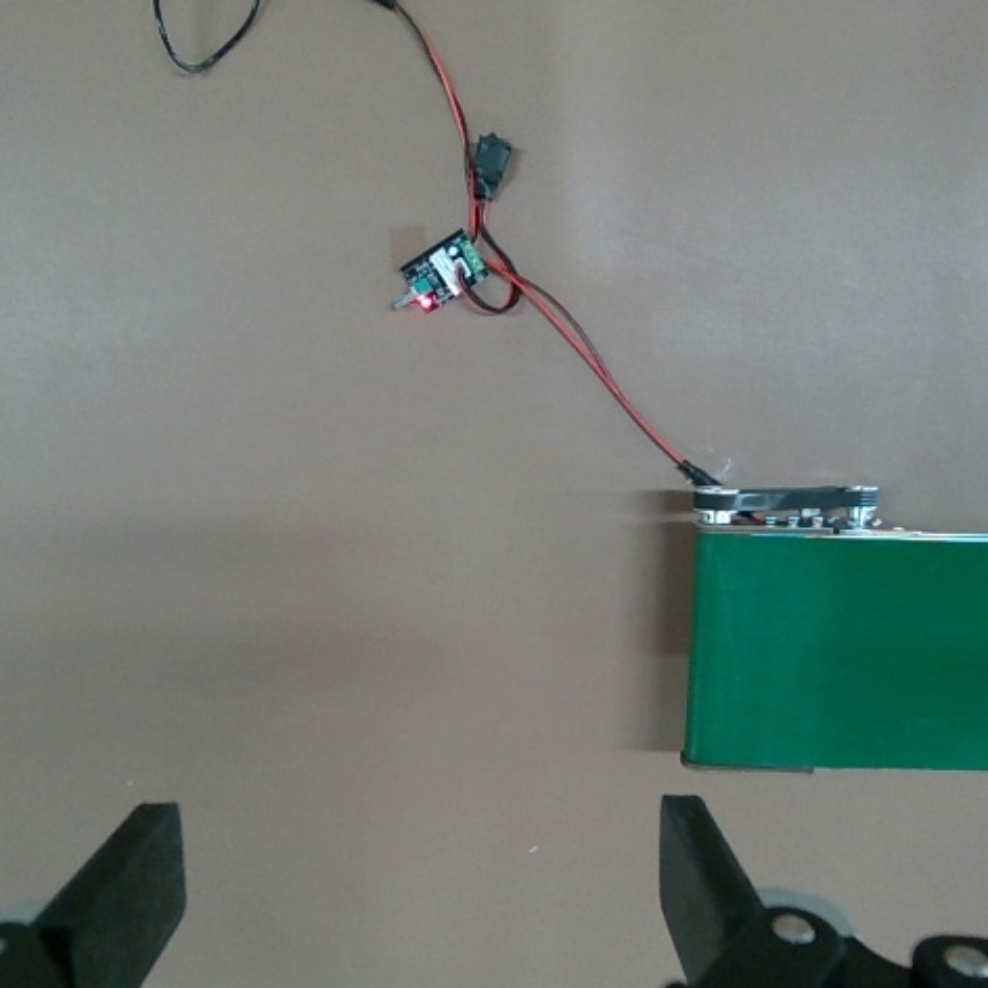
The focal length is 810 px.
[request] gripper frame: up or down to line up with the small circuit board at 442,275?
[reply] Up.
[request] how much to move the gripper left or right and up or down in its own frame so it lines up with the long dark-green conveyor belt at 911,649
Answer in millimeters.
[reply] Right: 277 millimeters and down: 52 millimeters.
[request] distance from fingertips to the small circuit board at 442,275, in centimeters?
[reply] 43.0 centimeters.
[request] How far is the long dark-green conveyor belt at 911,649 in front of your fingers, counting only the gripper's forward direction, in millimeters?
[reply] 328 millimeters.
